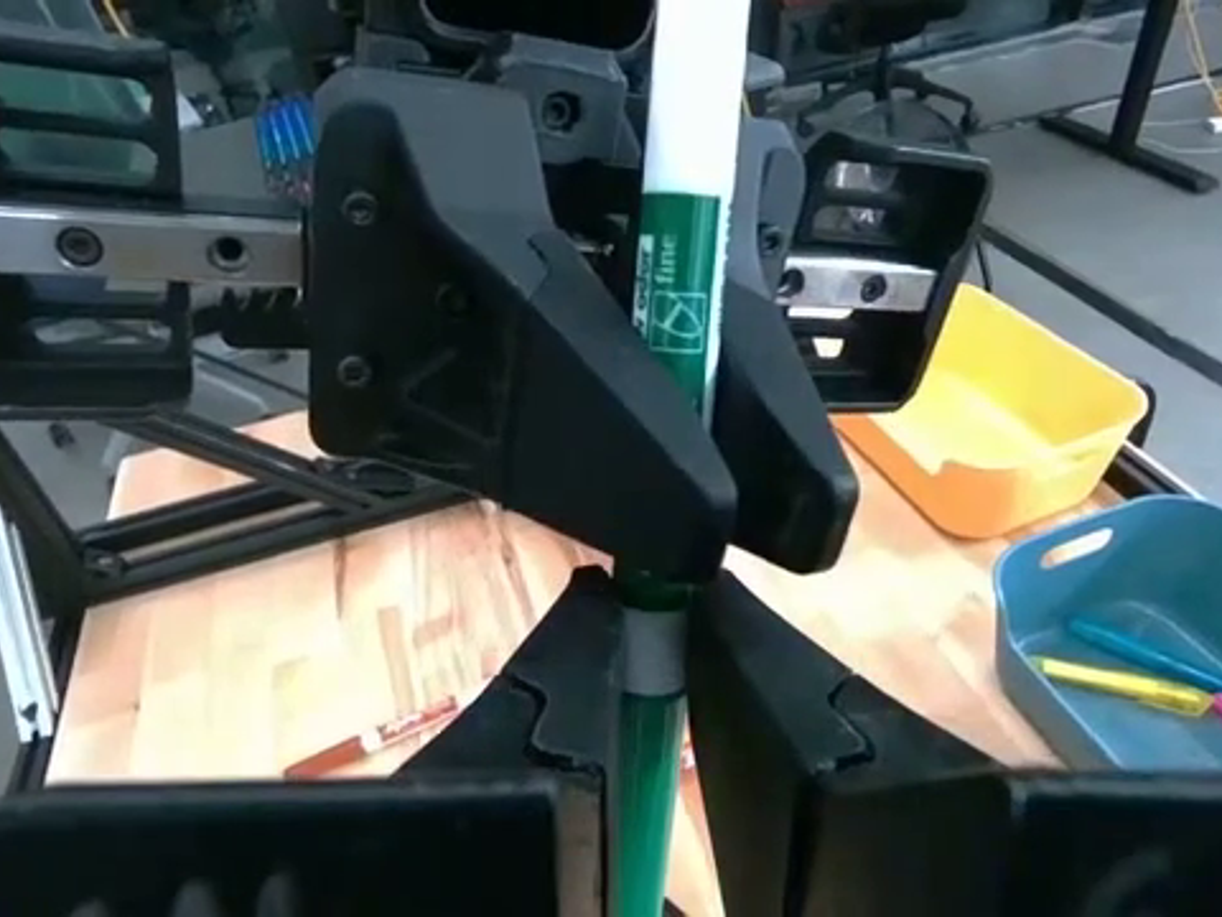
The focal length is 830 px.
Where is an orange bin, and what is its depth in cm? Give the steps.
Position in the image: (1034, 411)
Opposite edges: (916, 507), (1066, 344)
Size in the image = sqrt((1066 - 916)^2 + (507 - 344)^2) = 222 px
Real size: about 16.1 cm
Depth = focal length * real size / size in the image = 830 * 16.1 / 222 = 60.2 cm
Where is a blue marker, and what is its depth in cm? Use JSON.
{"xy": [1098, 635], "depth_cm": 47.1}
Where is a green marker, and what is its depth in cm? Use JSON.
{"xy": [691, 314], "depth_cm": 9.5}
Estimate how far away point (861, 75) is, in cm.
355.4
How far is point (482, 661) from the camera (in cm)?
53.0
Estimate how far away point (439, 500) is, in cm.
64.5
